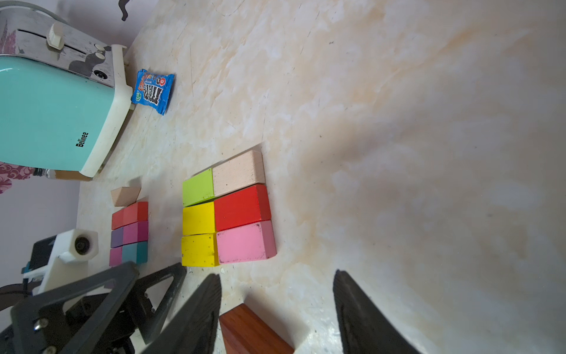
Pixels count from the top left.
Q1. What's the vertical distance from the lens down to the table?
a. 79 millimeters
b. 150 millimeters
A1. b.

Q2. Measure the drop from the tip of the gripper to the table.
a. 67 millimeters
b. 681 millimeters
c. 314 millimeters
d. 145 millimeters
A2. a.

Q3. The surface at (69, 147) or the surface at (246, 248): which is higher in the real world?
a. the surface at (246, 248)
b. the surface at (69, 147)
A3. b.

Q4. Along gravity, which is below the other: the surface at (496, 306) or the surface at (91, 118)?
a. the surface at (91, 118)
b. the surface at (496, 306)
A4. b.

